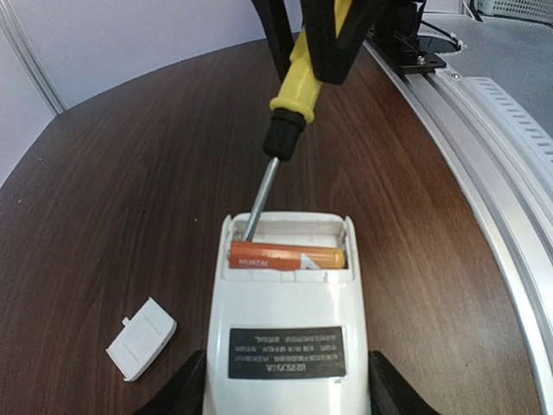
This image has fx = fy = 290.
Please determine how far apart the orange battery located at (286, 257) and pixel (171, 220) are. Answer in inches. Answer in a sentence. The orange battery located at (286, 257) and pixel (171, 220) are 5.6 in apart.
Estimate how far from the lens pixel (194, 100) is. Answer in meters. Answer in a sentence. The estimated depth of pixel (194, 100) from the camera is 0.350 m.
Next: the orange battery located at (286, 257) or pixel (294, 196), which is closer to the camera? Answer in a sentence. Measured from the camera, the closer of the orange battery located at (286, 257) and pixel (294, 196) is the orange battery located at (286, 257).
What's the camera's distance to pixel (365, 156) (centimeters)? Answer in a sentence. The z-distance from the camera to pixel (365, 156) is 21.7 cm.
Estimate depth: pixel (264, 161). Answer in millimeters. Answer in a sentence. Pixel (264, 161) appears at a camera distance of 237 mm.
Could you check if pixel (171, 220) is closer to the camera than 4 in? no
